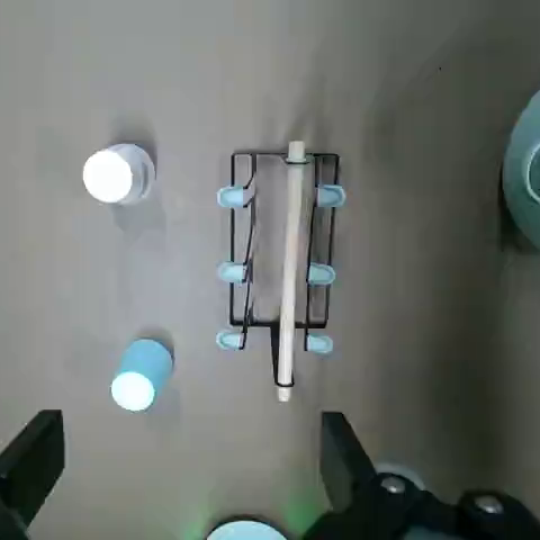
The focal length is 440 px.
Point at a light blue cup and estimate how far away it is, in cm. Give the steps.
Location: (146, 362)
Opposite edges: (125, 407), (157, 342)
Size in the image = sqrt((157 - 125)**2 + (407 - 342)**2) = 72 px
True size ~ 10.1 cm
Distance from the camera = focal length * true size / size in the image = 440 * 10.1 / 72 = 61.7 cm
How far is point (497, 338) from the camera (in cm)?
58.6
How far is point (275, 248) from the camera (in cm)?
57.8
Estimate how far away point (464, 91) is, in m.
0.512
